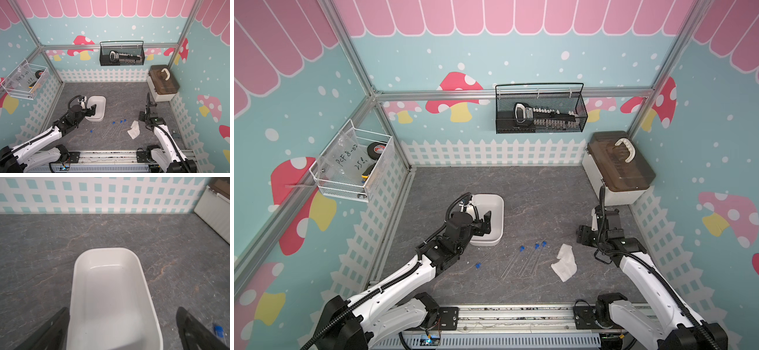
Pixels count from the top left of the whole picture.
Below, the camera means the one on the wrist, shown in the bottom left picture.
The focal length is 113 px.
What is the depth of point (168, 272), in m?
0.369
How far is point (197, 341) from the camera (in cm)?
7.1
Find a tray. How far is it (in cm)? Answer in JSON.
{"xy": [107, 249], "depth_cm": 30.5}
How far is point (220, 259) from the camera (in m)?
0.441
